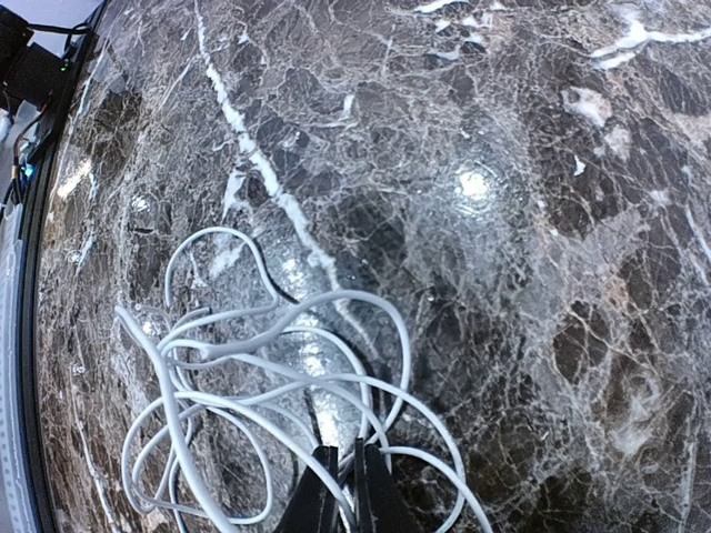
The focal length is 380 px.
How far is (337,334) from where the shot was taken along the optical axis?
0.361 ft

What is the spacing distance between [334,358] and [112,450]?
130 millimetres

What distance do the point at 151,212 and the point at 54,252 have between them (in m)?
0.125

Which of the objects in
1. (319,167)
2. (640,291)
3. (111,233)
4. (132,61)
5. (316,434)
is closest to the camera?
(640,291)

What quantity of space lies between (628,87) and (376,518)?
13.4 centimetres

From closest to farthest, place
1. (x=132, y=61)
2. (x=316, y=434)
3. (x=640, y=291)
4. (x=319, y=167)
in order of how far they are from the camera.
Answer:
(x=640, y=291) → (x=316, y=434) → (x=319, y=167) → (x=132, y=61)

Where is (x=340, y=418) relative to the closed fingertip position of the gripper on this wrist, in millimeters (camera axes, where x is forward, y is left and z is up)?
(9, 2, 9)

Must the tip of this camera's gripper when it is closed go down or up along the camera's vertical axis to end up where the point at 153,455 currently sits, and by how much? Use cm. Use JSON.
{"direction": "down", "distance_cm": 2.7}

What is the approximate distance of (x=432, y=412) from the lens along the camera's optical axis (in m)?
0.093

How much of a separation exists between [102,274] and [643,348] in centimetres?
23.0

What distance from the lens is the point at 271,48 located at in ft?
0.522

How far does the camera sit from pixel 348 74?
0.133 meters

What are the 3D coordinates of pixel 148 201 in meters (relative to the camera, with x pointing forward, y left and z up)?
(0.171, 0.098, 0.033)

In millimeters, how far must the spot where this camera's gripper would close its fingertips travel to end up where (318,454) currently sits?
13

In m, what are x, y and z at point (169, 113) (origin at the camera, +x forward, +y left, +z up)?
(0.185, 0.097, 0.085)

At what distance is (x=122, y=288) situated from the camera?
16.4 cm

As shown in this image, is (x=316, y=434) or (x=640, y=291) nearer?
(x=640, y=291)

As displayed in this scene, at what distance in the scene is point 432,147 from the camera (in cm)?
11.1

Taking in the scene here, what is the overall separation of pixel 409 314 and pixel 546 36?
0.106 m

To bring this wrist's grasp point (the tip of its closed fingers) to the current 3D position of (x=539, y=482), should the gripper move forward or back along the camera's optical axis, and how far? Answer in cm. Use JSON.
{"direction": "back", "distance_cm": 1.7}

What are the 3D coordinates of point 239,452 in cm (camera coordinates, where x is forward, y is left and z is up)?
(11.5, 3.6, -6.3)

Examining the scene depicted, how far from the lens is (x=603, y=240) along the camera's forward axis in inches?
3.29

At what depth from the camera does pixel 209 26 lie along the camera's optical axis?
196 mm

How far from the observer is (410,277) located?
0.344ft

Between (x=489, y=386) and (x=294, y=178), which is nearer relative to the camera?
(x=489, y=386)

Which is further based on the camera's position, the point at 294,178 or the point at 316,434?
the point at 294,178

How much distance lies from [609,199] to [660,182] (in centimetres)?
1.8
